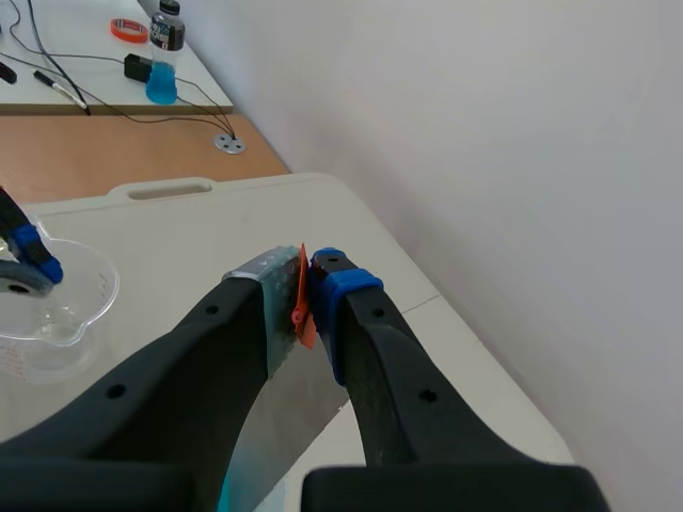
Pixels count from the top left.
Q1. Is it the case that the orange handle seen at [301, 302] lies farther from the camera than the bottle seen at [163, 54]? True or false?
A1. false

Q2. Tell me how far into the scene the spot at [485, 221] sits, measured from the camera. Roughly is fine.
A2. 66 centimeters

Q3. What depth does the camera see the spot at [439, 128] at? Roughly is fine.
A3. 68 centimeters

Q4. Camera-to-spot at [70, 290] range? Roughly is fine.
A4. 35 centimeters

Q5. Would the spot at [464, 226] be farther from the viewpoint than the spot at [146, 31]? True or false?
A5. false

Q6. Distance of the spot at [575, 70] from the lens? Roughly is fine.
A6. 52 centimeters

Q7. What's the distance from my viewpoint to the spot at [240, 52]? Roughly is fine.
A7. 105 centimeters

